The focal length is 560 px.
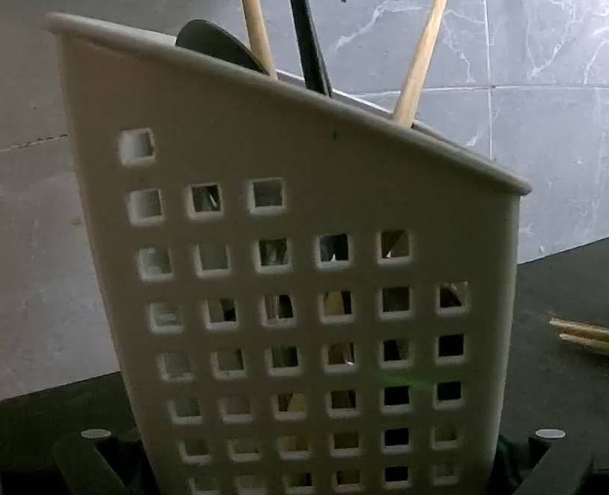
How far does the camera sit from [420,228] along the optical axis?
0.279 feet

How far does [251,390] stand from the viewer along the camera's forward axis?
0.308ft

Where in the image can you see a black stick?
(306, 19)

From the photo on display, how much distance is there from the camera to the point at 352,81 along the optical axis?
0.333 metres

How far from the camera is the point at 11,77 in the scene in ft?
0.842

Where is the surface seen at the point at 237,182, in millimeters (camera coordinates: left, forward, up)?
(10, 82, 10)

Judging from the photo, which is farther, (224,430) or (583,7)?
(583,7)

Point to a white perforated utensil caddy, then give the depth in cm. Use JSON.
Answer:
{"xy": [317, 320], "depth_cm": 8.9}

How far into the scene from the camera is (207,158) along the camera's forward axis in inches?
3.17

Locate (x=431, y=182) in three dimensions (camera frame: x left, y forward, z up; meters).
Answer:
(-0.019, 0.084, 0.010)

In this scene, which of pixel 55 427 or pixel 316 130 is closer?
pixel 316 130

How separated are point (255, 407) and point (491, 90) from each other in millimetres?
345

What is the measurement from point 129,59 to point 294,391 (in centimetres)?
6.0

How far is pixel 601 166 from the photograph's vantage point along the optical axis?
0.443 metres

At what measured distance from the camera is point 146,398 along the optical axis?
0.095 meters

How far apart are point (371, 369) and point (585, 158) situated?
0.419m

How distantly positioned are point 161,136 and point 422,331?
0.052 metres

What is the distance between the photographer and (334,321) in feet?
0.293

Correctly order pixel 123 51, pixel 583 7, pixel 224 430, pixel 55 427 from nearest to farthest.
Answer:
1. pixel 123 51
2. pixel 224 430
3. pixel 55 427
4. pixel 583 7
